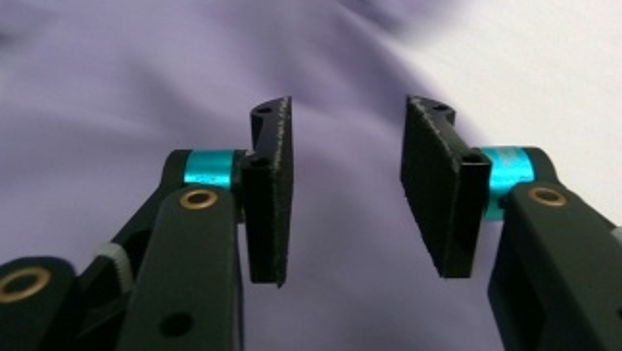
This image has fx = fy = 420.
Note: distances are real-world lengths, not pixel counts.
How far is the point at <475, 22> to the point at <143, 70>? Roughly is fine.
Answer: 0.15 meters
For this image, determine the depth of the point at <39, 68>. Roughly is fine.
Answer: 0.17 meters
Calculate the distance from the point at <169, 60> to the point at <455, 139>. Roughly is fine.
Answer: 0.13 meters
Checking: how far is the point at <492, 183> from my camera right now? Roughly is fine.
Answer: 0.08 meters
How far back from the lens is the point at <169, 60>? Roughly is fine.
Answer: 0.18 meters
